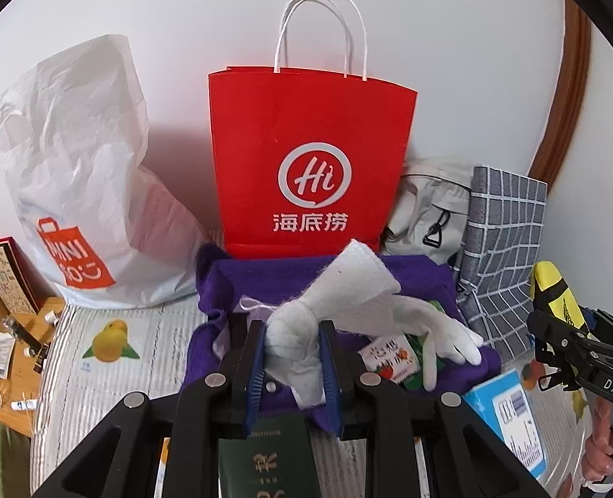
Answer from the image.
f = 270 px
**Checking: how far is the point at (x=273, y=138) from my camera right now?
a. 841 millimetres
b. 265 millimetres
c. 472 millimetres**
b

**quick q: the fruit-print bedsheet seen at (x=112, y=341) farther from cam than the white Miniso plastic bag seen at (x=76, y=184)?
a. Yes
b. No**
a

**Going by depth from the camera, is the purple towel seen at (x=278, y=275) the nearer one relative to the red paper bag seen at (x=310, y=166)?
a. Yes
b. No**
b

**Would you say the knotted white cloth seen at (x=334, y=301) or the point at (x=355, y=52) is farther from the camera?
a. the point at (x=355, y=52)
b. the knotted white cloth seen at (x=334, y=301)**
a

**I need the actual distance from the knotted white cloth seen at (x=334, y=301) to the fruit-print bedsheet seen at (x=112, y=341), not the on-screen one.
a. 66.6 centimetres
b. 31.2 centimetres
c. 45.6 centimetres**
b

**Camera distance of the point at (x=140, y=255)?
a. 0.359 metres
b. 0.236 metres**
b

